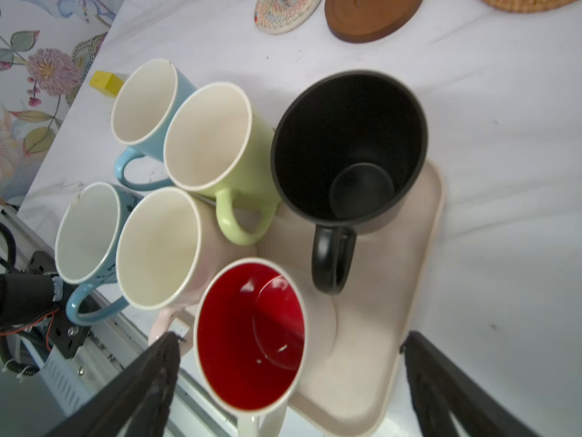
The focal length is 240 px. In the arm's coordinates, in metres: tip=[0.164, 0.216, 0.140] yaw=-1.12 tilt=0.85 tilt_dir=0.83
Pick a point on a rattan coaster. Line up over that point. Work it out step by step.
Rattan coaster: at (279, 15)
Spot straight below the gripper: (349, 320)
Offset right in the image ≈ -0.067 m
Offset up in the image ≈ 0.349 m
Image right, in the arm's axes = (cos(yaw), sin(yaw)) = (cos(-1.12), sin(-1.12)) = (0.436, -0.900)
Image up, in the arm's axes = (-sin(yaw), cos(yaw)) = (0.900, 0.436)
Move = offset right × image right + offset up × image up = -0.067 × (0.436, -0.900) + 0.349 × (0.900, 0.436) = (0.285, 0.212) m
Target = tip + move = (0.164, 0.216) + (0.285, 0.212) = (0.449, 0.428) m
Distance to move = √(0.285² + 0.212²) = 0.355 m
Lined up before moving (within 0.02 m)? 0.355 ≥ 0.02, so no
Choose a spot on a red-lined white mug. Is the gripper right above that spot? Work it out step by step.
Red-lined white mug: at (265, 328)
Spot straight below the gripper: (349, 320)
Offset right in the image ≈ -0.077 m
Offset up in the image ≈ -0.009 m
Image right, in the arm's axes = (cos(yaw), sin(yaw)) = (cos(-1.12), sin(-1.12)) = (0.436, -0.900)
Image up, in the arm's axes = (-sin(yaw), cos(yaw)) = (0.900, 0.436)
Move = offset right × image right + offset up × image up = -0.077 × (0.436, -0.900) + (-0.009) × (0.900, 0.436) = (-0.042, 0.065) m
Target = tip + move = (0.164, 0.216) + (-0.042, 0.065) = (0.122, 0.281) m
Distance to move = √((-0.042)² + 0.065²) = 0.077 m
Lined up (within 0.02 m)? 0.077 ≥ 0.02, so no
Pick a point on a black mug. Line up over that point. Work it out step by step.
Black mug: at (350, 138)
Spot straight below the gripper: (349, 320)
Offset right in the image ≈ 0.017 m
Offset up in the image ≈ 0.134 m
Image right, in the arm's axes = (cos(yaw), sin(yaw)) = (cos(-1.12), sin(-1.12)) = (0.436, -0.900)
Image up, in the arm's axes = (-sin(yaw), cos(yaw)) = (0.900, 0.436)
Move = offset right × image right + offset up × image up = 0.017 × (0.436, -0.900) + 0.134 × (0.900, 0.436) = (0.128, 0.043) m
Target = tip + move = (0.164, 0.216) + (0.128, 0.043) = (0.292, 0.259) m
Distance to move = √(0.128² + 0.043²) = 0.135 m
Lined up before moving (within 0.02 m)? 0.135 ≥ 0.02, so no
